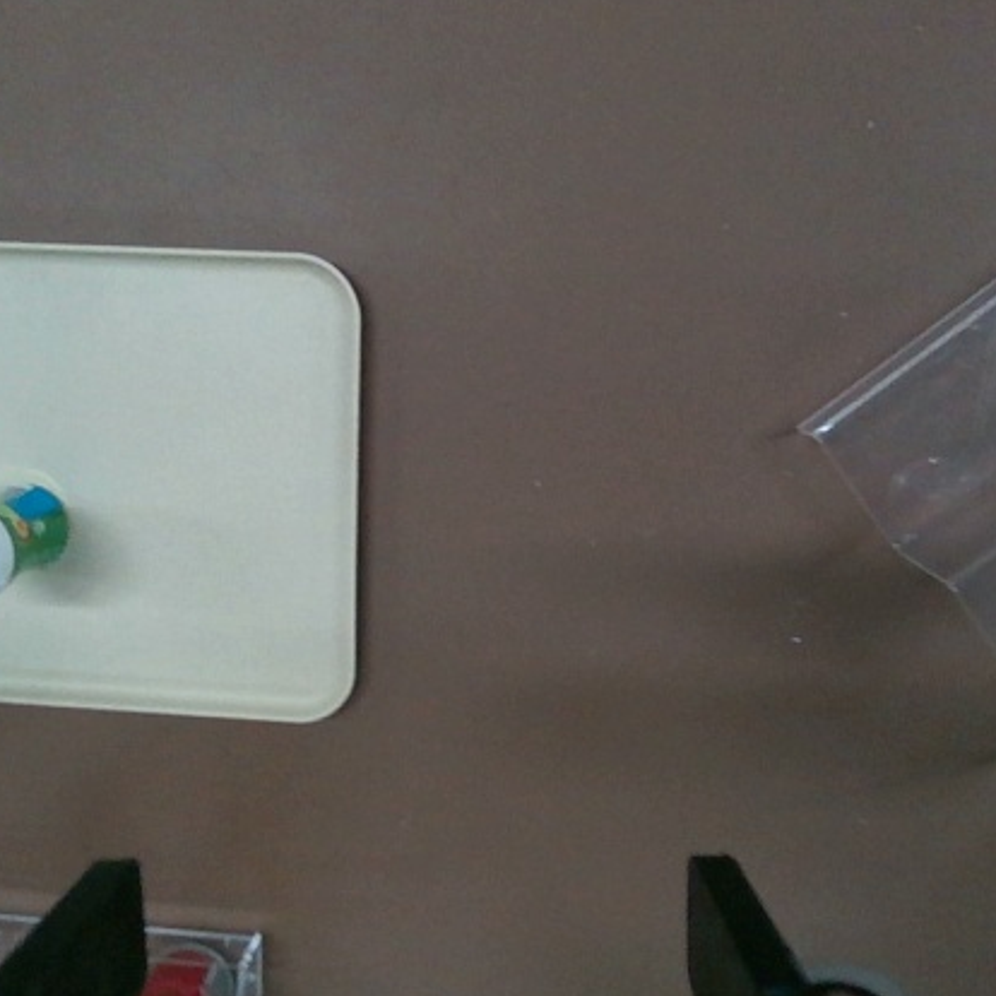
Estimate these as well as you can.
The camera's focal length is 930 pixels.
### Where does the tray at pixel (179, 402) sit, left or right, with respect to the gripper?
left

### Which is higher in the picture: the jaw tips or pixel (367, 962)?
the jaw tips

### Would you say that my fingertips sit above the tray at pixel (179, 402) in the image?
no

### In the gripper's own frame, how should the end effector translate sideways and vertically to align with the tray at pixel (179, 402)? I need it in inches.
6.3 to the left, then 3.4 up

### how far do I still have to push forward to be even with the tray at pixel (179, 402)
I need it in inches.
15.0

